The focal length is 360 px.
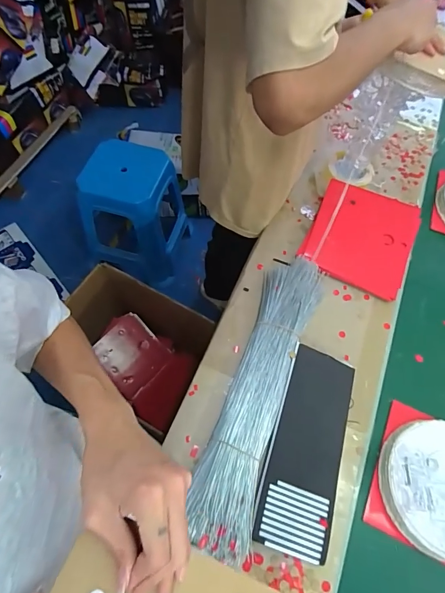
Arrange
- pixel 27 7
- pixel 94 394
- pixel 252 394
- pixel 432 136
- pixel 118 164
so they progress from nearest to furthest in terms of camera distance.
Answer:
pixel 94 394
pixel 252 394
pixel 432 136
pixel 118 164
pixel 27 7

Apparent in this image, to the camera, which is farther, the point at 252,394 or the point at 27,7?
the point at 27,7

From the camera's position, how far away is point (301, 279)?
30.34 inches

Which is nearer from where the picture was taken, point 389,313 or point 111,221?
point 389,313

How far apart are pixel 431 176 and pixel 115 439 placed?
1047 millimetres

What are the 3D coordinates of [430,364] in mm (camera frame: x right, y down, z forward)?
(427, 140, 750)

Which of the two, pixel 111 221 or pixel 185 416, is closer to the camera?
pixel 185 416

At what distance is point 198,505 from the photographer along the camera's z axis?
55.6 cm

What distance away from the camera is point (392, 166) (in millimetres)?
995

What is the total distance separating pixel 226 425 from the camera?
0.619 m

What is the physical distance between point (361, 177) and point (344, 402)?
53.6 centimetres

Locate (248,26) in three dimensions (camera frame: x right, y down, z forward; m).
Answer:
(0.028, -0.291, 0.389)

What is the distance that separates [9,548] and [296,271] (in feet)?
2.136

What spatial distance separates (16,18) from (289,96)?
1775 mm

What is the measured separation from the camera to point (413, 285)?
828 millimetres

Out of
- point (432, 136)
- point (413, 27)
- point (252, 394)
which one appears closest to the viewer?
point (413, 27)

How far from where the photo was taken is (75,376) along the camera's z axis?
0.338m

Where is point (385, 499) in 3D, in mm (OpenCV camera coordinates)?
(276, 344, 619)

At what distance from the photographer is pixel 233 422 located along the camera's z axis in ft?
2.035

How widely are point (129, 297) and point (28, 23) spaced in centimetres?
129.7

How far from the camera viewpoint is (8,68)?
4.728ft

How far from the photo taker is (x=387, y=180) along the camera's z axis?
972 millimetres

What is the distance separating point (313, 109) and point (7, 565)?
494 millimetres
